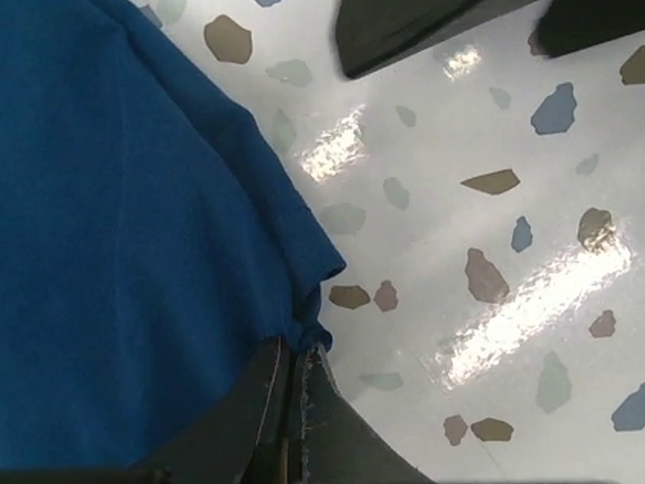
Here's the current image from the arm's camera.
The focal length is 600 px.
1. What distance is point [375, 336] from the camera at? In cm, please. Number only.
20.4
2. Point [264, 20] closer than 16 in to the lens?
yes
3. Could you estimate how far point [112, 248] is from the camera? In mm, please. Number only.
173
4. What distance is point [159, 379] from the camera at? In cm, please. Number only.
16.9
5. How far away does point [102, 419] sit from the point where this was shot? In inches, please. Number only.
6.9
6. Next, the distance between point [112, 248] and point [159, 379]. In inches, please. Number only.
1.6
